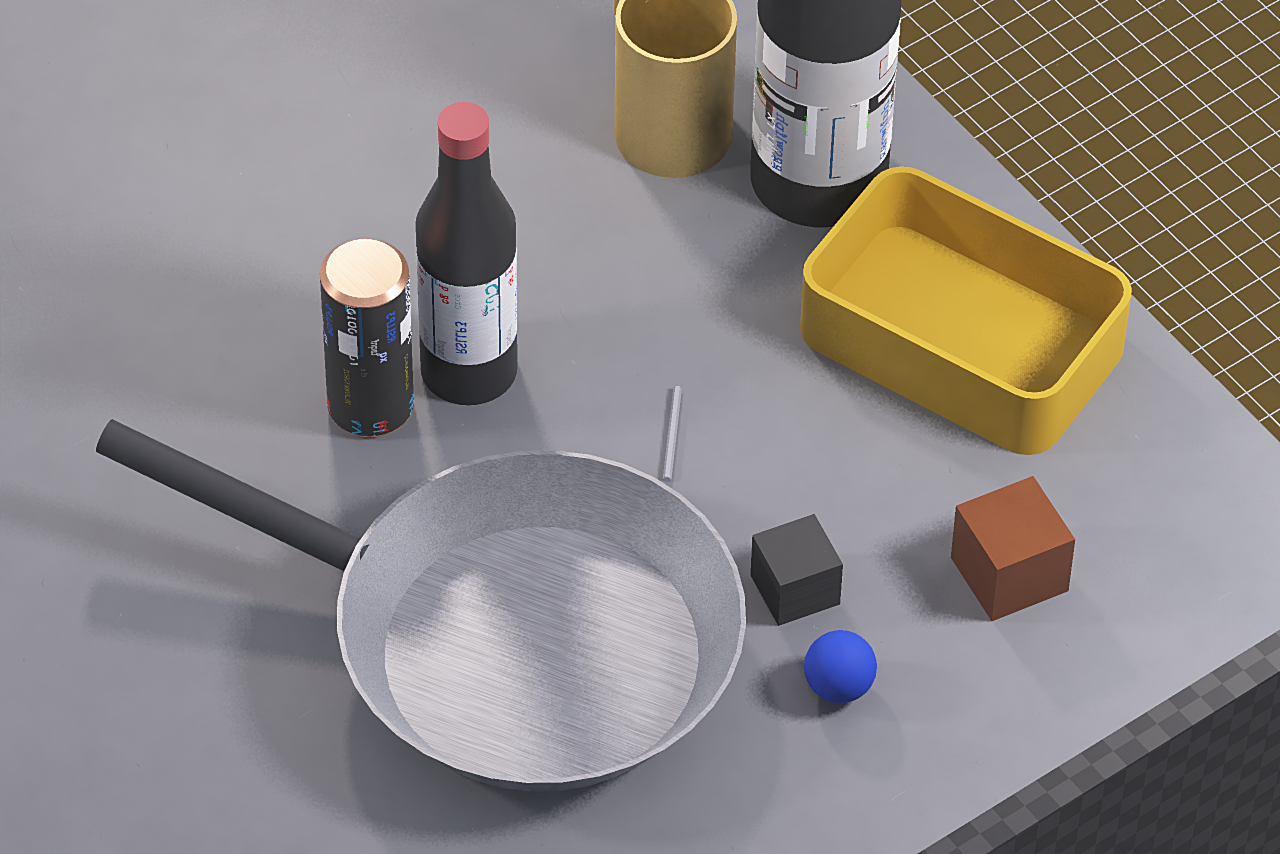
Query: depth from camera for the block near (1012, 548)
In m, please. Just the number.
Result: 3.06
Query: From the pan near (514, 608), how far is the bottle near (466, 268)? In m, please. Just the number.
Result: 0.20
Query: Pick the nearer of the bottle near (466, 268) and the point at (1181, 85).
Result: bottle near (466, 268)
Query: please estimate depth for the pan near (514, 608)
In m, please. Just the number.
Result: 3.09
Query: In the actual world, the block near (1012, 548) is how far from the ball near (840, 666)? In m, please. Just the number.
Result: 0.13
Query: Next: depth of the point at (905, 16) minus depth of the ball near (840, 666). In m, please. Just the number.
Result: 1.40
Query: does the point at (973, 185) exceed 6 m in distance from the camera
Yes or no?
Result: no
